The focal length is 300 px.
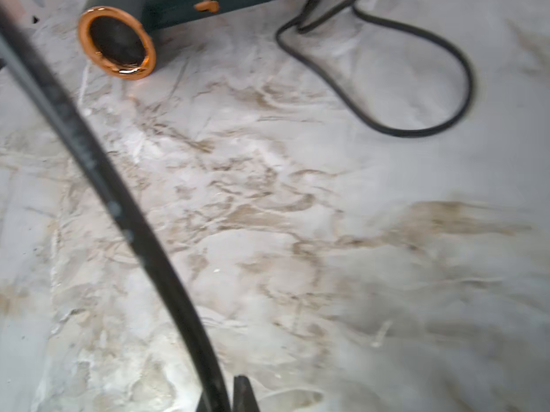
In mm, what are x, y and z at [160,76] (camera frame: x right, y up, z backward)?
(-124, 130, -311)

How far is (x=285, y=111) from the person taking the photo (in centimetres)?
25.4

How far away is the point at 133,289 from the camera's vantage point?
0.218m

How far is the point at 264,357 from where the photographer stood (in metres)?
0.182

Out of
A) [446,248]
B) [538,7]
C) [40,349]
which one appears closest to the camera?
[446,248]

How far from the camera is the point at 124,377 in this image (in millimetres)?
192

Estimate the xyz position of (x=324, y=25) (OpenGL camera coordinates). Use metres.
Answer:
(0.041, 0.148, -0.282)

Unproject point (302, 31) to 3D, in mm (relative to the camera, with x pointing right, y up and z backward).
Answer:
(22, 146, -284)

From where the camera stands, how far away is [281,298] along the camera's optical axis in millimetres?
194

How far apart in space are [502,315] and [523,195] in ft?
0.214

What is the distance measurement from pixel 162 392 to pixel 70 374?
83mm

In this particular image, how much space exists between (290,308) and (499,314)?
10.6 centimetres

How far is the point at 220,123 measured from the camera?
0.870 feet

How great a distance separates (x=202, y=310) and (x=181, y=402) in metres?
0.055

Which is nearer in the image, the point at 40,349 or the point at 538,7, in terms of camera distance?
the point at 40,349

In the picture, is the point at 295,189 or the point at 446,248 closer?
the point at 446,248

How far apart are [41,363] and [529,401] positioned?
31.3cm

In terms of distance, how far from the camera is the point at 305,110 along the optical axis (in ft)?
0.821

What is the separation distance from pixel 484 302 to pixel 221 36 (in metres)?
0.301

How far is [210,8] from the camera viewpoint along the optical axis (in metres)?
0.285

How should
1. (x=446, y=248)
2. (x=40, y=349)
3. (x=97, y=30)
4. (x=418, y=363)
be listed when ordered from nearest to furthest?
(x=418, y=363), (x=446, y=248), (x=40, y=349), (x=97, y=30)

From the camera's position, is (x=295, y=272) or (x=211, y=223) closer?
(x=295, y=272)

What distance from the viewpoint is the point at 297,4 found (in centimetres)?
30.2
